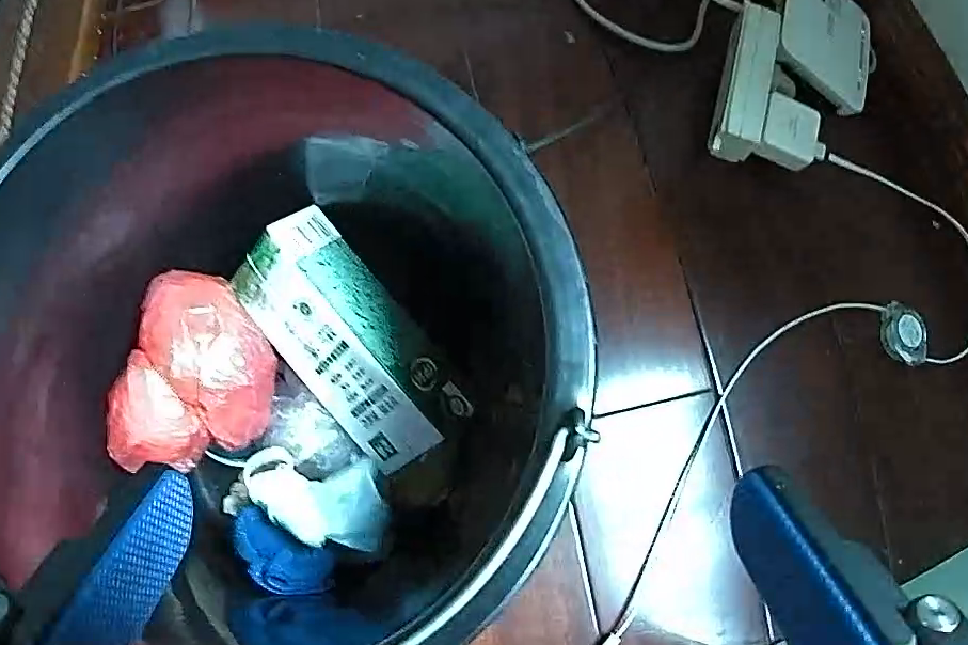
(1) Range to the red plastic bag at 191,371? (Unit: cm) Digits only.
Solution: 29.9
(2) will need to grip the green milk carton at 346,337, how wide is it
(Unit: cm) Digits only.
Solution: 6.4
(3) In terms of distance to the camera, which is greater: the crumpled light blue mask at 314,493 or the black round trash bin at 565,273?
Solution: crumpled light blue mask
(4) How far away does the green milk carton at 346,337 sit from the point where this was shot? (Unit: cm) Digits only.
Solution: 30.0
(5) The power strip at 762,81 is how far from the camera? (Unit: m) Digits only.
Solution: 0.464
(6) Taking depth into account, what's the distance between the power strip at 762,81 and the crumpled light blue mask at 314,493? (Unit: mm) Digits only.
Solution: 437
